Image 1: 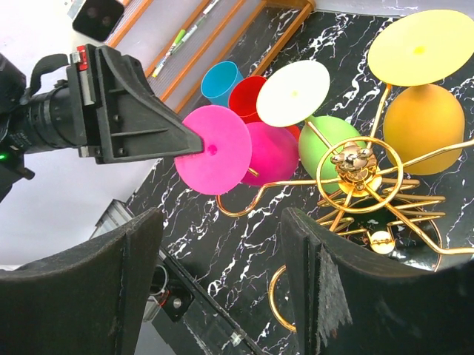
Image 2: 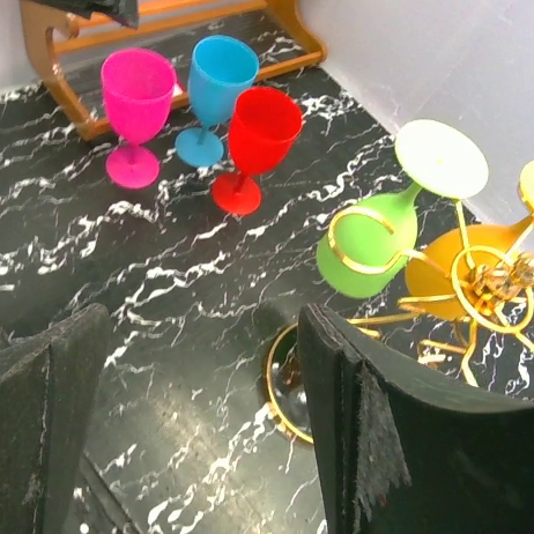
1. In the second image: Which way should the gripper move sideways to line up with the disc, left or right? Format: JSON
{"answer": "right"}
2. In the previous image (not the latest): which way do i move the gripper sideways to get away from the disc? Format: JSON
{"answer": "left"}
